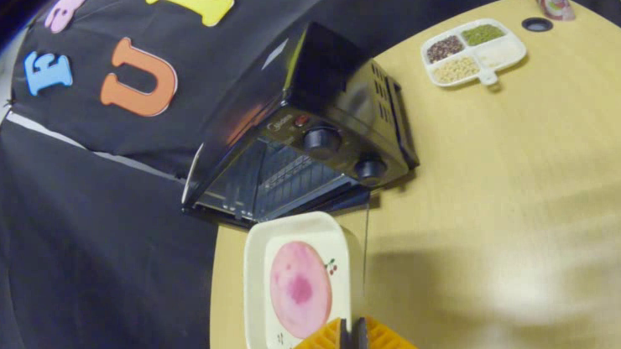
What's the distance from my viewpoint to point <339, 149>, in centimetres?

27.3 centimetres

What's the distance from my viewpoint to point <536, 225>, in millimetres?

181 millimetres

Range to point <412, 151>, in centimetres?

32.8 centimetres

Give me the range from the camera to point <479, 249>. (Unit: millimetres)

218 millimetres

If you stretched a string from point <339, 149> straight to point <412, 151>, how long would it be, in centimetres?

11.5 centimetres

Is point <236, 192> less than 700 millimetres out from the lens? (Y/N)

Y

